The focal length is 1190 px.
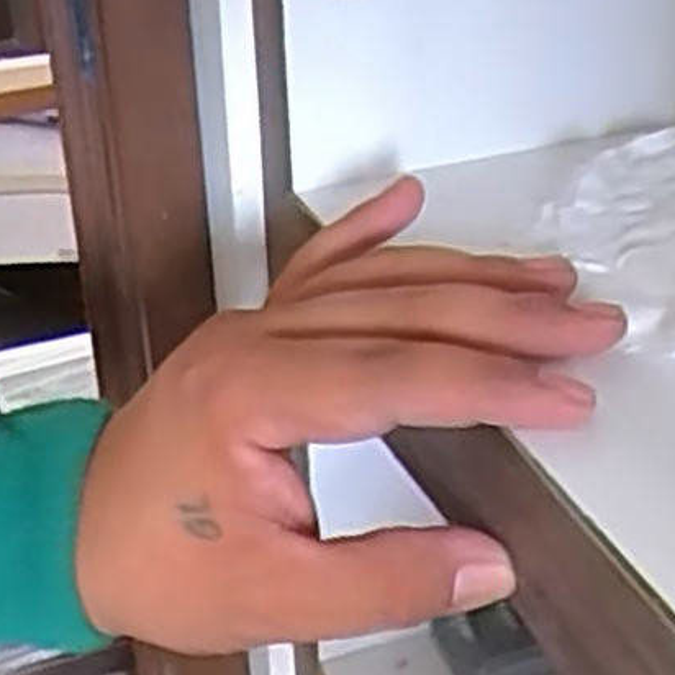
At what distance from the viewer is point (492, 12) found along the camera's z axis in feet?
1.338

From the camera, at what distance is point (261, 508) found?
0.963 feet

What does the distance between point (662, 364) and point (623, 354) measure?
0.011 metres

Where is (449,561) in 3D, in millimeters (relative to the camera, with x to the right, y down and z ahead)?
(27, 53, 291)

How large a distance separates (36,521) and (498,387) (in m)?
0.127

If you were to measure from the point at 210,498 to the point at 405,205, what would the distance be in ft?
0.370

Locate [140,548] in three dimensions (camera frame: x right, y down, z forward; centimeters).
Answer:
(-4.9, 5.2, 29.9)

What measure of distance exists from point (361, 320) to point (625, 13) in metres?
0.188

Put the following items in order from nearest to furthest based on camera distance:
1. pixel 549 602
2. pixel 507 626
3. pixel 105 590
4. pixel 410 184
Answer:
pixel 549 602, pixel 105 590, pixel 410 184, pixel 507 626

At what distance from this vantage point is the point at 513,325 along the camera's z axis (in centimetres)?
29.7

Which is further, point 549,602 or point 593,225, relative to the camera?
point 593,225

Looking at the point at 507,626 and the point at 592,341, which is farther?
the point at 507,626

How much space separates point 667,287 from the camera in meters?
0.327

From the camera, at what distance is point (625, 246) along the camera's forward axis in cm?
35.1

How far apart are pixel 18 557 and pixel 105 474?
0.115ft

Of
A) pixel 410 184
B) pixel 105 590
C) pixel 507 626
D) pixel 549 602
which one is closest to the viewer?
pixel 549 602

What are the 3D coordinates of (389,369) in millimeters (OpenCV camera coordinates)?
(12, 7, 279)

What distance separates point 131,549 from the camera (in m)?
0.300

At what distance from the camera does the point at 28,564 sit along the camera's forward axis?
1.034ft

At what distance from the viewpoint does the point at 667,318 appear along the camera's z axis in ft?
1.033

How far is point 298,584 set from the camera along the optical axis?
289mm

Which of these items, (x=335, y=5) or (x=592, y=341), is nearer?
(x=592, y=341)

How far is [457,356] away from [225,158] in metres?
0.170
